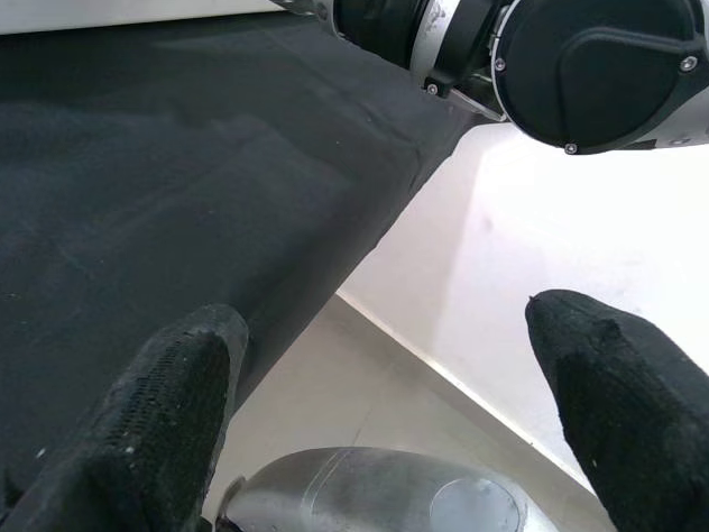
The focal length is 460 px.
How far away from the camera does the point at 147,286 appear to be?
7.81 inches

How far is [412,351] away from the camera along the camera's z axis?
1.15m

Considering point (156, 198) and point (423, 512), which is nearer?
point (156, 198)

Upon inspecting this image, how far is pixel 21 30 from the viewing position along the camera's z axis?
256 mm

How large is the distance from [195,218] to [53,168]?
0.07 meters

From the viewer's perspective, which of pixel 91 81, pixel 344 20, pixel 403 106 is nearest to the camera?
pixel 344 20

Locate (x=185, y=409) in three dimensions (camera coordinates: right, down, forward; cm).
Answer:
(-2.6, 2.2, 7.1)

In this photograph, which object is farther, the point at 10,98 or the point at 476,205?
the point at 476,205

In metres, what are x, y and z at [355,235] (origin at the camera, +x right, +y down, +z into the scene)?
(0.000, -0.018, 0.277)

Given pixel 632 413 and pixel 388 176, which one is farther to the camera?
pixel 388 176

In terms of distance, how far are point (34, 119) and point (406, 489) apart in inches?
11.89

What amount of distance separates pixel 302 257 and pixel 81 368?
11.4 cm

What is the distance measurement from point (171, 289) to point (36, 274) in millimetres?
51

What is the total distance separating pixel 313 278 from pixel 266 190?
6.3 cm

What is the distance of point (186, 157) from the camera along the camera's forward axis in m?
0.25

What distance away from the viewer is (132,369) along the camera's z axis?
0.245 ft

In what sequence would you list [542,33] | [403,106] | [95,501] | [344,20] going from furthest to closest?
[403,106] → [344,20] → [542,33] → [95,501]

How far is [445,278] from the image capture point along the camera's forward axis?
944mm

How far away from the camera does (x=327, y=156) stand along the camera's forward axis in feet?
1.02

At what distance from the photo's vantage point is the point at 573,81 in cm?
16.2

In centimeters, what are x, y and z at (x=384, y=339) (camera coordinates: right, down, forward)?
(7.4, 18.4, 113.8)

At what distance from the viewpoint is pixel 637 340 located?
0.239ft

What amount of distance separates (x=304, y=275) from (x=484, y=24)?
0.14 meters
